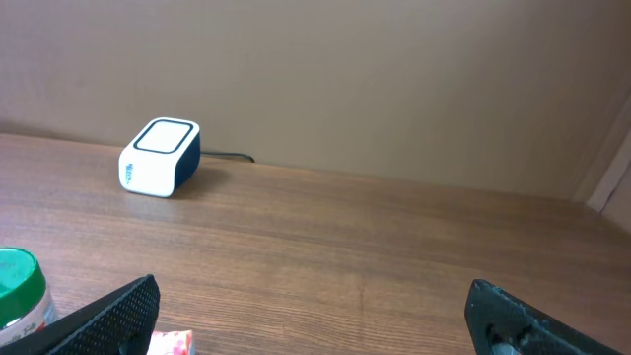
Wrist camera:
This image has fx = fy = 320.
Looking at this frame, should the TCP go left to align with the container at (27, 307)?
Yes.
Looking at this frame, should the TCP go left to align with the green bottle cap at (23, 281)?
Yes.
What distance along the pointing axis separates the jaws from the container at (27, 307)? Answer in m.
0.09 m forward.
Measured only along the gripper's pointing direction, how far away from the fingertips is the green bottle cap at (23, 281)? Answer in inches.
Close to 4 in.
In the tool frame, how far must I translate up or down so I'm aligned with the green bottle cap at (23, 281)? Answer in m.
Go 0.08 m down.
